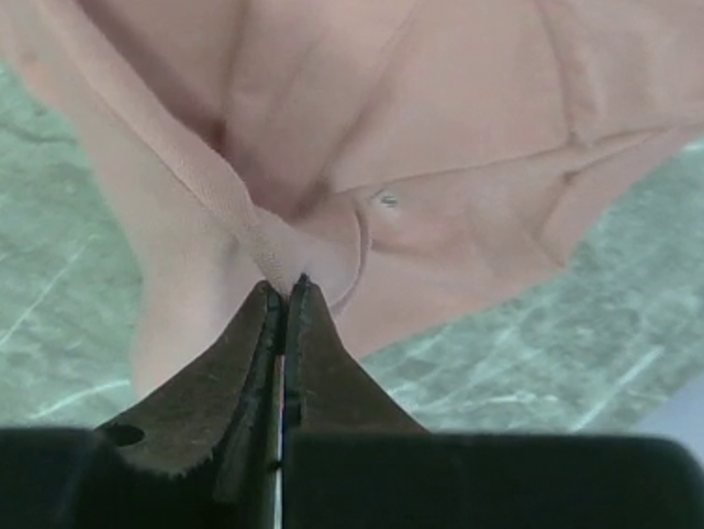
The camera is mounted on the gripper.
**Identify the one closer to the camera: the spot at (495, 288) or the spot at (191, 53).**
The spot at (191, 53).

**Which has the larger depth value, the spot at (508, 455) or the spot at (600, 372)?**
The spot at (600, 372).

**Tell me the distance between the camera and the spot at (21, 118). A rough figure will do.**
26 centimetres.

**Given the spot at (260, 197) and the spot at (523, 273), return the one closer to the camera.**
The spot at (260, 197).

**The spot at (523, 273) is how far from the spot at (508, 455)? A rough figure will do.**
33 centimetres.

